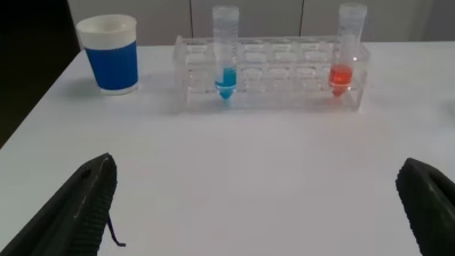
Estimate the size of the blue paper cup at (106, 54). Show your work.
True size ≈ 10.7 cm
Edges: (105, 15), (109, 94)
Size in pixels = sqrt((109 - 105)^2 + (94 - 15)^2) = 79 px
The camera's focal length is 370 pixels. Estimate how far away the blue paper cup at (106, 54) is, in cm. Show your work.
Depth = focal length * true size / size in pixels = 370 * 10.7 / 79 = 50.1 cm
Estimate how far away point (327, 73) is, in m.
0.465
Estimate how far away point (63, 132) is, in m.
0.453
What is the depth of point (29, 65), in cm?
254.8
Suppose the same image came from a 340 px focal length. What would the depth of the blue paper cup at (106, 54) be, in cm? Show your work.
Depth = focal length * true size / size in pixels = 340 * 10.7 / 79 = 46.1 cm
